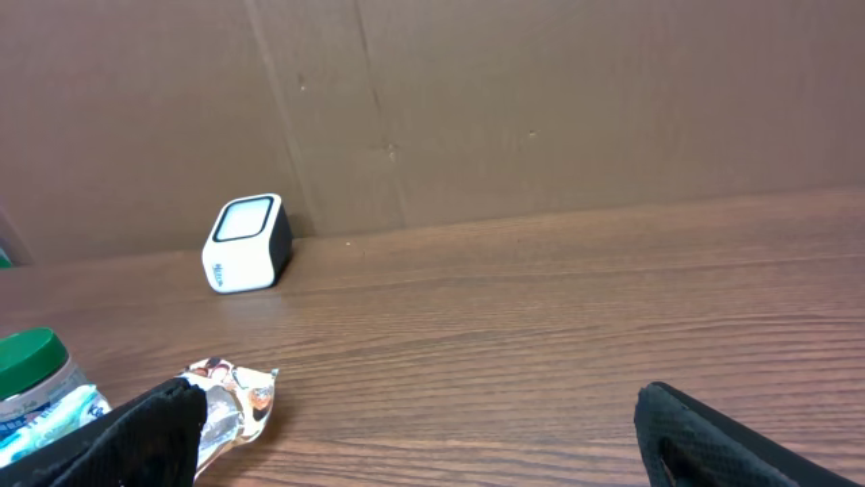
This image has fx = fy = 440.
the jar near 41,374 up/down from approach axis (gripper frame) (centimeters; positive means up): -16.9
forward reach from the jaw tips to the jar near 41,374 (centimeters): 19.8
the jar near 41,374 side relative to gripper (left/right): left
